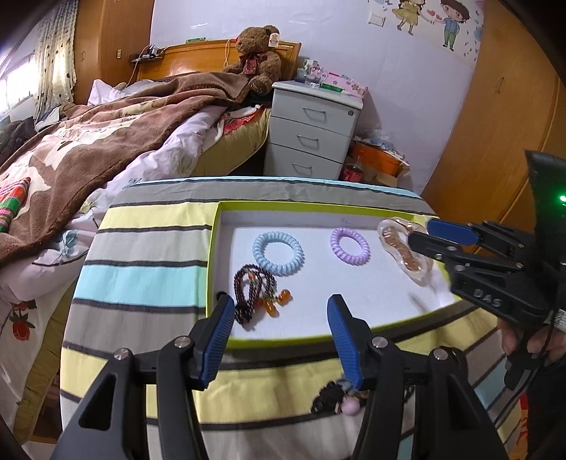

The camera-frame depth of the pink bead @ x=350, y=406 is 12.7 centimeters.
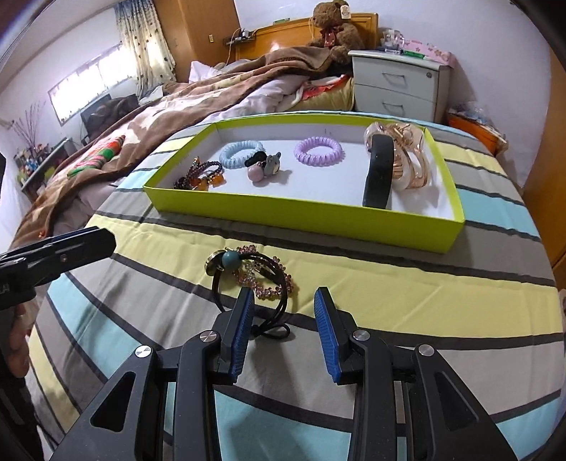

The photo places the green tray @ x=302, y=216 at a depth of 14.6 centimeters.
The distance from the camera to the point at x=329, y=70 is 85.6 centimeters.
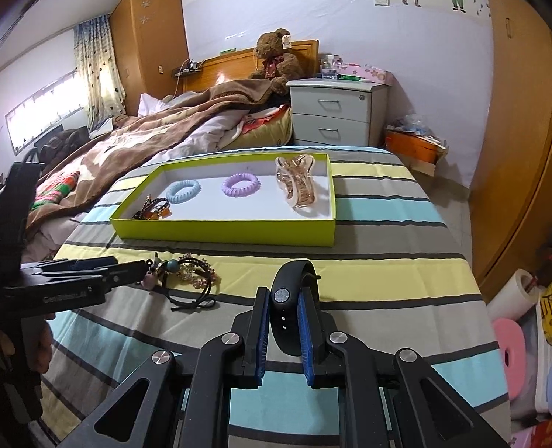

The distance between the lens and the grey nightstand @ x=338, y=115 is 89.2 centimeters.
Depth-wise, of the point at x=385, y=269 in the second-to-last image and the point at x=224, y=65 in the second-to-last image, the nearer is the point at x=385, y=269 in the second-to-last image.
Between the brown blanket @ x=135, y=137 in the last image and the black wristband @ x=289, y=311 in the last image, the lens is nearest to the black wristband.
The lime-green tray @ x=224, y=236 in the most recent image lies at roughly 22.2 centimeters from the camera.
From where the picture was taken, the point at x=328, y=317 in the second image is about 8.9 centimeters away.
